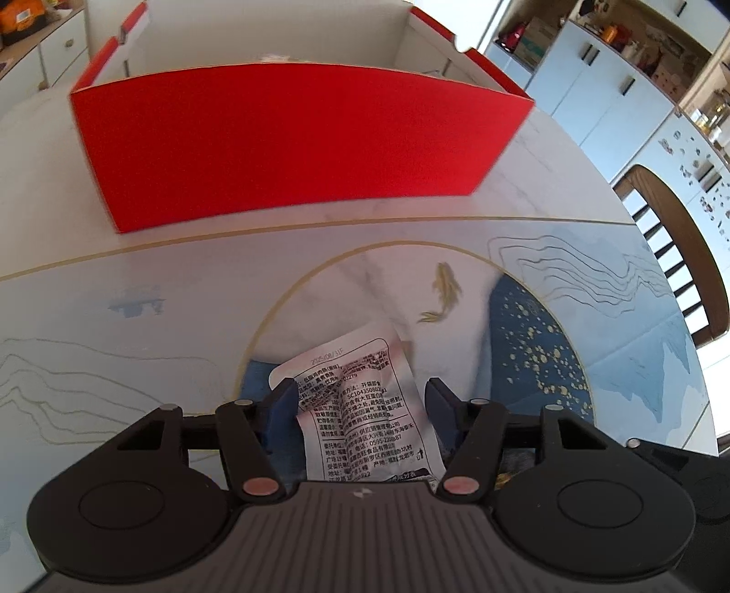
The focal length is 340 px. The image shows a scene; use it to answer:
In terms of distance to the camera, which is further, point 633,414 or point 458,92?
point 633,414

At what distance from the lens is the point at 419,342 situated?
20.0 cm

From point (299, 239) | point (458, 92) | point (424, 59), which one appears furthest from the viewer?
point (424, 59)

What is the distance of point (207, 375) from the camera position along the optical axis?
0.16 m

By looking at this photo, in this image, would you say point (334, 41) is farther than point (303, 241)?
Yes

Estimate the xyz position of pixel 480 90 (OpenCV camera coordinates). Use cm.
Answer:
(7.1, -12.6, 16.5)

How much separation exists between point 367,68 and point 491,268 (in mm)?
169

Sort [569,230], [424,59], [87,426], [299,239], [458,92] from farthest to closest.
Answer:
[569,230] → [424,59] → [299,239] → [458,92] → [87,426]

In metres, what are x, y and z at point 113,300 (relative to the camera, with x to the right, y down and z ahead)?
(-0.145, -0.002, 0.161)

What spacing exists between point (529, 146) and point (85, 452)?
523 mm

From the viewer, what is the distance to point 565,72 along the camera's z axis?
158.6cm

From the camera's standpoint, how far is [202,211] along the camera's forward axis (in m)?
0.20

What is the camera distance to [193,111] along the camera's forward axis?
0.13m

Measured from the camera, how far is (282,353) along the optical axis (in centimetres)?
17.6

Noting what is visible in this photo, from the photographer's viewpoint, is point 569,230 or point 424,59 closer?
point 424,59

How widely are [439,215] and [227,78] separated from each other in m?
0.19

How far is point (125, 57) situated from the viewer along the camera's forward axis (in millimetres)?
144

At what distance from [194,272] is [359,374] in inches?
4.44

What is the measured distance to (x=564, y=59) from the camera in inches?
60.71

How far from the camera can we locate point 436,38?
0.809ft

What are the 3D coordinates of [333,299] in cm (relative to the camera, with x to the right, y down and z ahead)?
(-1.6, -0.2, 19.9)

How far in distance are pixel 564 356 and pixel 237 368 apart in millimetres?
227

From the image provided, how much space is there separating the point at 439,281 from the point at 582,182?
1.106 feet
